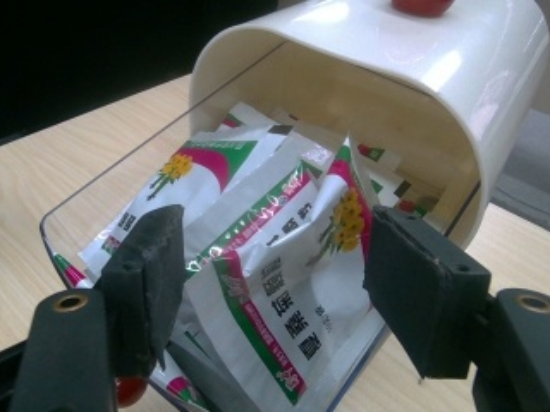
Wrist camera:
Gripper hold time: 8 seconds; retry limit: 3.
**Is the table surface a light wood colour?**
Yes, it is.

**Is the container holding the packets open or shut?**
It is open.

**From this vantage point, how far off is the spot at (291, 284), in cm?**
The range from the camera to the spot at (291, 284) is 11.6cm.

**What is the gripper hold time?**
The gripper hold time is 8 seconds.

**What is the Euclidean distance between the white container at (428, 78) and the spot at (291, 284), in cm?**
The distance separating the white container at (428, 78) and the spot at (291, 284) is roughly 7.4cm.

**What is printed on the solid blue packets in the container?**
The packets aren't solid blue; they are mostly white with green and pink bands, dark writing and a yellow plant picture.

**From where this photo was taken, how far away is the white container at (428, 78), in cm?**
The distance between the lens and the white container at (428, 78) is 11.5cm.

